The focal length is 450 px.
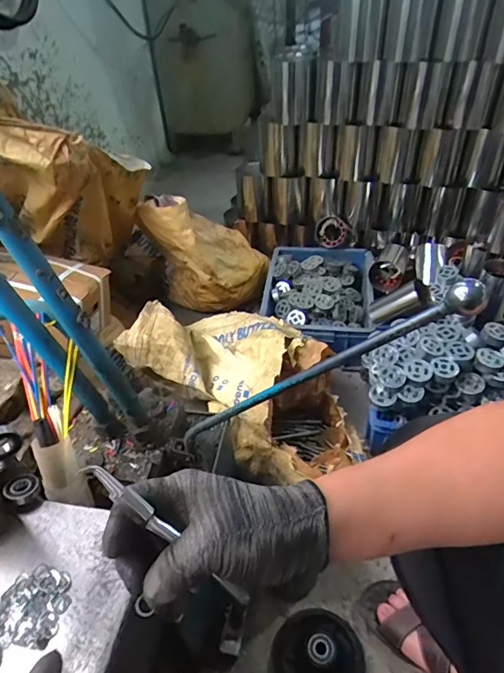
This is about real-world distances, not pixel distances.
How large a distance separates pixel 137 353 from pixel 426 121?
1055 mm

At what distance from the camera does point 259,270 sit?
4.714 ft

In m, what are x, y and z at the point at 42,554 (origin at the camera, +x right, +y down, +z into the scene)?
(-0.209, 0.217, 0.450)

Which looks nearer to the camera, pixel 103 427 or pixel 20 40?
pixel 103 427

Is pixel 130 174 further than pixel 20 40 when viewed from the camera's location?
No

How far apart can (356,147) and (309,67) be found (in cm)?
26.2

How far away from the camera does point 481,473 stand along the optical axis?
0.34 metres

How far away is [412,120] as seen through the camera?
130.9cm

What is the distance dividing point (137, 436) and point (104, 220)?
0.69 meters

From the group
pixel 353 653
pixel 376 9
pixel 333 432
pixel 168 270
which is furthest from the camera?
pixel 168 270

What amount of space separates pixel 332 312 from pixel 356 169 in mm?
509

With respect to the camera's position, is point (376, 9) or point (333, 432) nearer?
point (333, 432)

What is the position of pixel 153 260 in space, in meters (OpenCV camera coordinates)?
(-0.318, -0.244, 1.448)

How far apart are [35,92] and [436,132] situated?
4.146 ft

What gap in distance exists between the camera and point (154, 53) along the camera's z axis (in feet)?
7.76

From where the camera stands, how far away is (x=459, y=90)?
118.6cm

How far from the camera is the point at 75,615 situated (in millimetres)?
401

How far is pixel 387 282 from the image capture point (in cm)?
130.0

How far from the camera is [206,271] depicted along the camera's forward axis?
121.0 cm

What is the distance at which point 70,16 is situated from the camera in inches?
63.94

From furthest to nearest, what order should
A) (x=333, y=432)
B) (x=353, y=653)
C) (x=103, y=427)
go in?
(x=333, y=432) → (x=353, y=653) → (x=103, y=427)

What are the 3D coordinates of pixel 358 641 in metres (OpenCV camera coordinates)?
(0.177, 0.507, 0.750)

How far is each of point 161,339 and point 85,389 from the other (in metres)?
0.35
